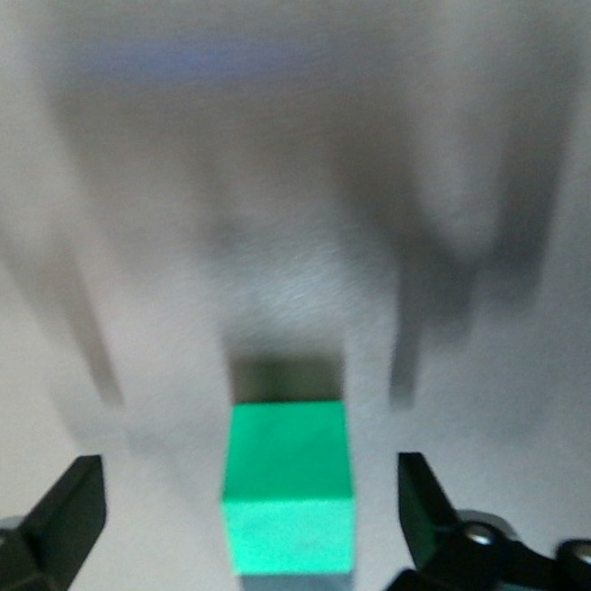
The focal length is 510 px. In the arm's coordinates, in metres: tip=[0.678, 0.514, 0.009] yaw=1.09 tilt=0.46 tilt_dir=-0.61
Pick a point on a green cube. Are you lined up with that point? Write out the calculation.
Green cube: at (288, 493)
Going straight down, the gripper lands at: (251, 463)
Gap right in the picture ≈ 0.013 m
Gap up in the picture ≈ 0.024 m, ignoring height (the point only appears below the landing spot because of the viewpoint)
Picture right, in the arm's axes = (cos(yaw), sin(yaw)) = (cos(1.09), sin(1.09)) = (0.462, 0.887)
Picture up, in the arm's axes = (-sin(yaw), cos(yaw)) = (-0.887, 0.462)
Move = gap right × picture right + gap up × picture up = 0.013 × (0.462, 0.887) + 0.024 × (-0.887, 0.462) = (-0.015, 0.023) m
Goal = tip + move = (0.678, 0.514) + (-0.015, 0.023) = (0.663, 0.537) m
Length of the move = √((-0.015)² + 0.023²) = 0.027 m
Lined up (within 0.02 m)? 0.027 ≥ 0.02, so no
